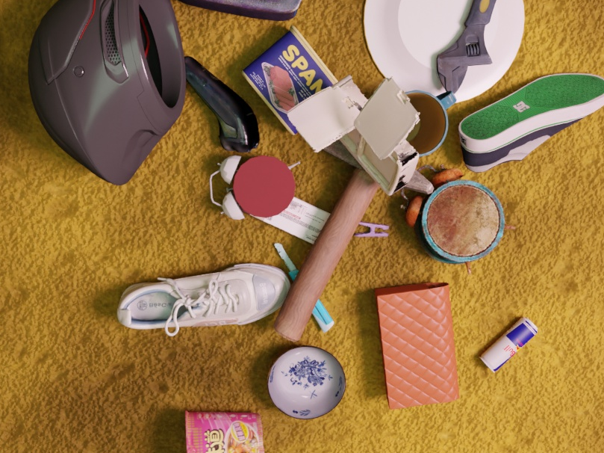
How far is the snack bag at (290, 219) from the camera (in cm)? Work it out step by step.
Opposite edges: (256, 216), (313, 243)
Real size across the view ≈ 9.1 cm
Size in pixels = √((313 - 256)² + (243 - 216)²) = 63 px
Focal length ≈ 690 px
Distance from the camera = focal length × real size / size in pixels = 690 × 9.1 / 63 = 99.7 cm
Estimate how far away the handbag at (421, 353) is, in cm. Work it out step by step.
Opposite edges: (411, 284), (425, 404)
Real size across the view ≈ 17.8 cm
Size in pixels = √((425 - 411)² + (404 - 284)²) = 121 px
Distance from the camera = focal length × real size / size in pixels = 690 × 17.8 / 121 = 101.5 cm
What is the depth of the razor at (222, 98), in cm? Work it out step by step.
Opposite edges: (189, 56), (242, 152)
Real size across the view ≈ 14.9 cm
Size in pixels = √((242 - 189)² + (152 - 56)²) = 110 px
Distance from the camera = focal length × real size / size in pixels = 690 × 14.9 / 110 = 93.5 cm
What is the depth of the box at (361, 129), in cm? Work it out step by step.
Opposite edges: (327, 87), (407, 184)
Real size across the view ≈ 14.9 cm
Size in pixels = √((407 - 327)² + (184 - 87)²) = 126 px
Distance from the camera = focal length × real size / size in pixels = 690 × 14.9 / 126 = 81.6 cm
